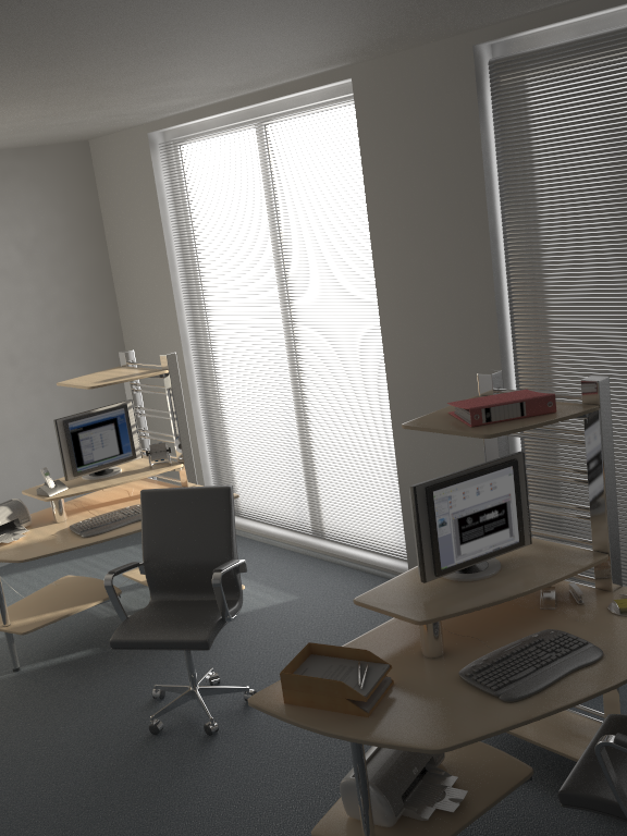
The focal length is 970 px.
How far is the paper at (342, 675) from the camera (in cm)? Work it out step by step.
Edge pixels: (295, 670), (379, 681)
Physical span: about 28.9 cm
Span in pixels = sqrt((379 - 295)^2 + (681 - 670)^2) = 85 px
Depth = focal length * physical span / span in pixels = 970 * 28.9 / 85 = 329.8 cm
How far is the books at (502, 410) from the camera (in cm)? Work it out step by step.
Edge pixels: (452, 414), (556, 397)
Physical span: about 39.6 cm
Span in pixels = sqrt((556 - 452)^2 + (414 - 397)^2) = 105 px
Depth = focal length * physical span / span in pixels = 970 * 39.6 / 105 = 365.8 cm
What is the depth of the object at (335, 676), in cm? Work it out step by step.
Edge pixels: (285, 666), (383, 678)
Physical span: about 33.4 cm
Span in pixels = sqrt((383 - 285)^2 + (678 - 666)^2) = 99 px
Depth = focal length * physical span / span in pixels = 970 * 33.4 / 99 = 327.3 cm
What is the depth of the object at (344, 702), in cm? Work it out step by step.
Edge pixels: (283, 700), (392, 685)
Physical span: about 37.2 cm
Span in pixels = sqrt((392 - 283)^2 + (700 - 685)^2) = 110 px
Depth = focal length * physical span / span in pixels = 970 * 37.2 / 110 = 328.0 cm
